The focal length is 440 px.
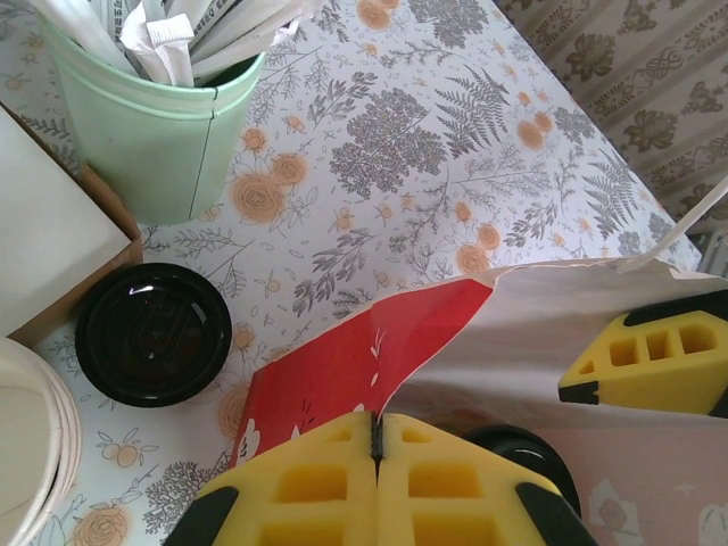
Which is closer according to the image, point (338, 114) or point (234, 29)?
point (234, 29)

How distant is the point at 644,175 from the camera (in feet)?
2.283

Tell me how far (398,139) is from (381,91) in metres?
0.058

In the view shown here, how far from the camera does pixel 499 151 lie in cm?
52.4

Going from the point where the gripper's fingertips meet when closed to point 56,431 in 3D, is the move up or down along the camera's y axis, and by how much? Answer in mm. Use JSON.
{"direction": "down", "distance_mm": 18}

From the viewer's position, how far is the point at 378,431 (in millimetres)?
81

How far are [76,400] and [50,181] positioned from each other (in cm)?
13.9

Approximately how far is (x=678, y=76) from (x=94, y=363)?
2.424ft

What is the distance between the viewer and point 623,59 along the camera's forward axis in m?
0.618

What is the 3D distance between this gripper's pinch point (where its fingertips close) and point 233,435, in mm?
250

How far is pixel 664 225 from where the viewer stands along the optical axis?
24.70 inches

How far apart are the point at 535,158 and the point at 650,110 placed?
23.9cm

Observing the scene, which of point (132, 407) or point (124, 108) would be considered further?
point (132, 407)

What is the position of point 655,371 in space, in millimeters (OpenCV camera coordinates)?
(102, 34, 155)

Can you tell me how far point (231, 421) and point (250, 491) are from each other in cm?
27.2

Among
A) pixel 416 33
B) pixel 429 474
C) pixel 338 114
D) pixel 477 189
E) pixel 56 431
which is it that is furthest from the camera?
pixel 416 33

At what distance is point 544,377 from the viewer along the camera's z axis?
22.4cm

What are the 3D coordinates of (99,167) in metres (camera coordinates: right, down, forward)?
(-0.166, -0.066, 0.272)

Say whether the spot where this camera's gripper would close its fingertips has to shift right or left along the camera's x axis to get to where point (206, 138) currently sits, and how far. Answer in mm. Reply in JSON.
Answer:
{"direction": "left", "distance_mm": 92}

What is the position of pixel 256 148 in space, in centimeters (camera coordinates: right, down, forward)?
(-9.8, -11.0, 38.8)

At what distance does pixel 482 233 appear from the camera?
0.471 m

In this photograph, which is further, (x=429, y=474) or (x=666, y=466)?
(x=666, y=466)

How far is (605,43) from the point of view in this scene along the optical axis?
62.1 cm

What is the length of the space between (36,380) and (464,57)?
0.558 meters

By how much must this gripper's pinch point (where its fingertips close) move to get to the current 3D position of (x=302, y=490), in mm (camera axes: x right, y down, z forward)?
(-13, 1, -21)

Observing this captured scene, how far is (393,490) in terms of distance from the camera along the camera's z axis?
63 mm

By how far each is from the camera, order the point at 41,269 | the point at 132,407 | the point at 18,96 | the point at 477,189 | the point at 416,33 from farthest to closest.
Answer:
the point at 416,33 > the point at 477,189 > the point at 18,96 > the point at 132,407 > the point at 41,269
